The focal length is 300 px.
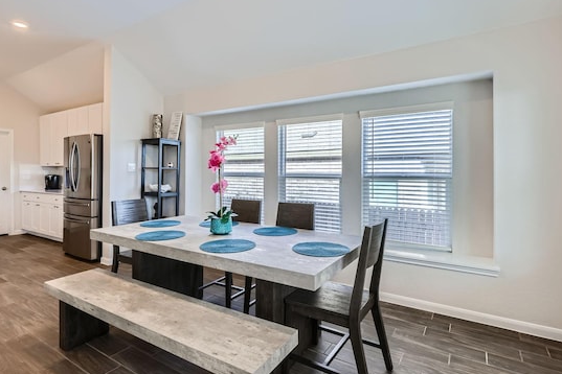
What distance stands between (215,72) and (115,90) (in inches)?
55.5

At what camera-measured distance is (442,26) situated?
2.60 m

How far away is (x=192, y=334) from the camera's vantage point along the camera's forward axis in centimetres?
159

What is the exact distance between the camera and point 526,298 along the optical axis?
2492 mm

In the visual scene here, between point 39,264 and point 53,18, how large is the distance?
320cm

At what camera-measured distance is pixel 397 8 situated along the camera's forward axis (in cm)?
257

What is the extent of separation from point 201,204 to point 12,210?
13.8ft

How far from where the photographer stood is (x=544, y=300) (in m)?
2.43

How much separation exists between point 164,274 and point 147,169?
7.63ft

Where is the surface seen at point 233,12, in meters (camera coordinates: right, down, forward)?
(-0.49, -1.82, 3.06)

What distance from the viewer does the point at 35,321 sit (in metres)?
2.69

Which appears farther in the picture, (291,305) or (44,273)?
(44,273)

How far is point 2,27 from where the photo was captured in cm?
373

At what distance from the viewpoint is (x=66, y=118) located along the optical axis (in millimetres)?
5545

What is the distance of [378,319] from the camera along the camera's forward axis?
6.73 feet

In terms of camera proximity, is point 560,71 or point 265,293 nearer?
point 265,293

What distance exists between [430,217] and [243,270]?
7.16 feet

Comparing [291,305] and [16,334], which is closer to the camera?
[291,305]

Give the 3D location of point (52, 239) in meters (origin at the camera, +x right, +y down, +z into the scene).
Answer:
(-4.19, 0.96, 5.63)

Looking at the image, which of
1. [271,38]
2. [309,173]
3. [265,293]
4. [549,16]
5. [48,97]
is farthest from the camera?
[48,97]

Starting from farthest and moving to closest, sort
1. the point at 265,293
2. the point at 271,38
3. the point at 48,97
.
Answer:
the point at 48,97
the point at 271,38
the point at 265,293

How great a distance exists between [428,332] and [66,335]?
2.78m

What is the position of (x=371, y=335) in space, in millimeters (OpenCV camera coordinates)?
(725, 1197, 2492)
